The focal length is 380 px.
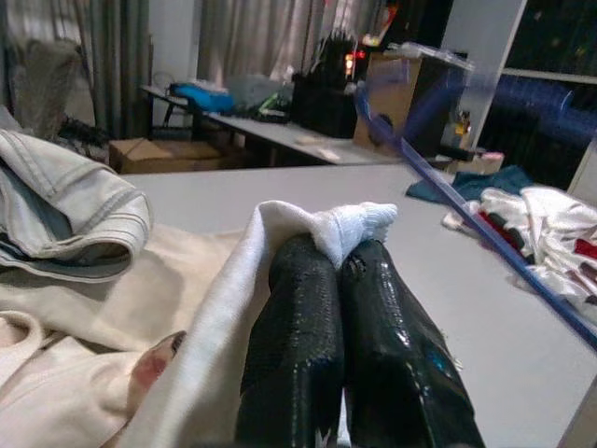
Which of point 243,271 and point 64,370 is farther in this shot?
point 64,370

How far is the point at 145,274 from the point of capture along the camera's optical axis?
33.0 cm

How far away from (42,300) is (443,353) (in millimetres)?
281

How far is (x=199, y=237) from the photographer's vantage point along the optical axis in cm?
45.9

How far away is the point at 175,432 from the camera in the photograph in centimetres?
6.9

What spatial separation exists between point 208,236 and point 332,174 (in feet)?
1.702

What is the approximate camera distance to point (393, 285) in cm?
7.1

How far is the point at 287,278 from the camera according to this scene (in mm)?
72

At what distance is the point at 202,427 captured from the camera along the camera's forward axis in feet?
0.235

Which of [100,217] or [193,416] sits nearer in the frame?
[193,416]

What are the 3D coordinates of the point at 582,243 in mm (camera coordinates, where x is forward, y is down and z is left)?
(584, 28, -447)

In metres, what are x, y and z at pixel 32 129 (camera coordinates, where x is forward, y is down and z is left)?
(1.118, -0.286, 0.791)

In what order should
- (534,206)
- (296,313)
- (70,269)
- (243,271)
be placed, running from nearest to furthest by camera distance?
1. (296,313)
2. (243,271)
3. (70,269)
4. (534,206)

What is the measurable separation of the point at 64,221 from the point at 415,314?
300mm

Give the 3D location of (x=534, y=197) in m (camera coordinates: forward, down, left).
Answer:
(0.681, -0.051, -0.434)

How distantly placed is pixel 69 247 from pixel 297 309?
0.257 m

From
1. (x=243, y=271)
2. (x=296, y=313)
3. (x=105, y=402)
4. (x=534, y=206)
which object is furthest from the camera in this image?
(x=534, y=206)

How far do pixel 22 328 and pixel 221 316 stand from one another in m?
0.227

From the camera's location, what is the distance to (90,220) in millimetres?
283

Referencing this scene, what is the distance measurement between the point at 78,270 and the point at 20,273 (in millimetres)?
39

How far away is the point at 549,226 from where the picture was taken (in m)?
0.610

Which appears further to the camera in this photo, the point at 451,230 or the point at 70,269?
the point at 451,230

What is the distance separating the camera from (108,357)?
0.752ft
